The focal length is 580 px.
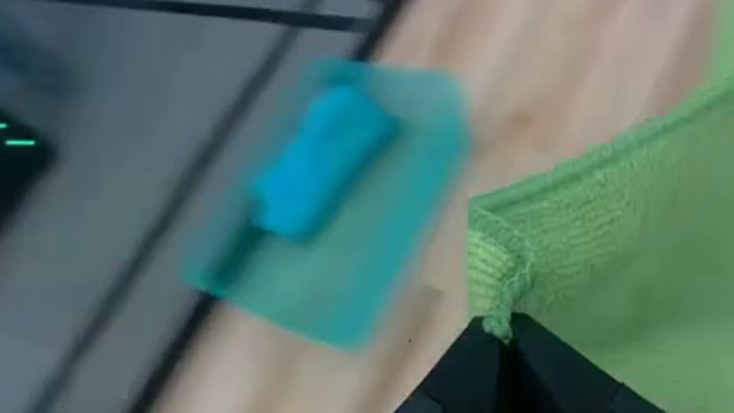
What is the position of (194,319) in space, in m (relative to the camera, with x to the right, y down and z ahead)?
(-0.166, 0.111, 0.580)

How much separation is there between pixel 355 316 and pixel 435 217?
4.44 inches

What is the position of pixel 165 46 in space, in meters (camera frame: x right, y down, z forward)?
(-0.784, -0.628, 2.437)

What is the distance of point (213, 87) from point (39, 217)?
76.3 centimetres

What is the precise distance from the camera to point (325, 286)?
0.531 meters

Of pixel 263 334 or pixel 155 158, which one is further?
pixel 155 158

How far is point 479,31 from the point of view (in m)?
0.618

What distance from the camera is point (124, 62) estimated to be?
8.231 feet

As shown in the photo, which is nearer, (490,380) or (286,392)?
(490,380)

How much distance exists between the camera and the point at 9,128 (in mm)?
2252

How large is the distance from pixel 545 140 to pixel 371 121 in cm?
17.2

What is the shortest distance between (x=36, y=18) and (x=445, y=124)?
3.195 m

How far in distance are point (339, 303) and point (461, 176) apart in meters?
0.160

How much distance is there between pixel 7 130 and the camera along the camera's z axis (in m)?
2.247

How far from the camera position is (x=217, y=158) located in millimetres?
1900

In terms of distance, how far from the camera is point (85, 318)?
69.88 inches

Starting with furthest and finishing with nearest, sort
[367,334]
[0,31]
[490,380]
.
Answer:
[0,31], [367,334], [490,380]

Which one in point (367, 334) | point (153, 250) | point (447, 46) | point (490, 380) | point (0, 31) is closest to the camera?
point (490, 380)

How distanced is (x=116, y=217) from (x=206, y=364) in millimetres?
1576

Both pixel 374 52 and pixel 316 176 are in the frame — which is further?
pixel 374 52

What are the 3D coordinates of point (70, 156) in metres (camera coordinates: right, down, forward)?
(-1.089, -0.179, 2.301)

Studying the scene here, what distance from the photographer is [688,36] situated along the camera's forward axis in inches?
19.23

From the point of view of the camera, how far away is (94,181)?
214.2cm
